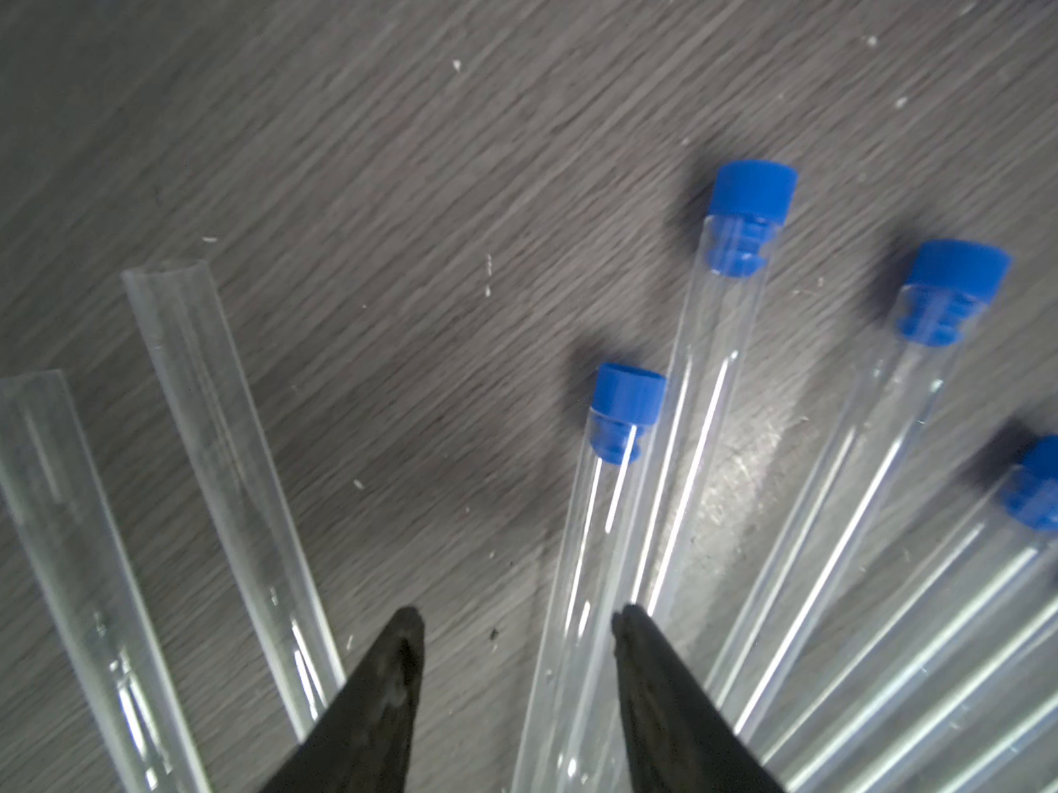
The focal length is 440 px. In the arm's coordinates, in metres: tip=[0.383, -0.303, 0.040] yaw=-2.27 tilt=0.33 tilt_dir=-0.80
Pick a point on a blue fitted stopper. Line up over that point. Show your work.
Blue fitted stopper: pixel (959, 271)
Going straight down, the gripper lands at: (501, 578)
Gap right in the image ≈ 0.100 m
Gap up in the image ≈ 0.072 m
Image right, in the arm's axes = (cos(yaw), sin(yaw)) = (cos(-2.27), sin(-2.27)) = (-0.644, -0.765)
Image up, in the arm's axes = (-sin(yaw), cos(yaw)) = (0.765, -0.644)
Move = gap right × image right + gap up × image up = 0.100 × (-0.644, -0.765) + 0.072 × (0.765, -0.644) = (-0.009, -0.123) m
Goal = tip + move = (0.383, -0.303) + (-0.009, -0.123) = (0.374, -0.426) m
Length of the move = √((-0.009)² + (-0.123)²) = 0.123 m
Already lined up (within 0.02 m)? 0.123 ≥ 0.02, so no
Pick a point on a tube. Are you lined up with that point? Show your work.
Tube: pixel (175, 301)
Going straight down, the gripper lands at: (501, 578)
Gap right in the image ≈ -0.075 m
Gap up in the image ≈ 0.068 m
Image right, in the arm's axes = (cos(yaw), sin(yaw)) = (cos(-2.27), sin(-2.27)) = (-0.644, -0.765)
Image up, in the arm's axes = (-sin(yaw), cos(yaw)) = (0.765, -0.644)
Move = gap right × image right + gap up × image up = -0.075 × (-0.644, -0.765) + 0.068 × (0.765, -0.644) = (0.100, 0.014) m
Goal = tip + move = (0.383, -0.303) + (0.100, 0.014) = (0.483, -0.289) m
Length of the move = √(0.100² + 0.014²) = 0.101 m
Lined up (within 0.02 m)? 0.101 ≥ 0.02, so no
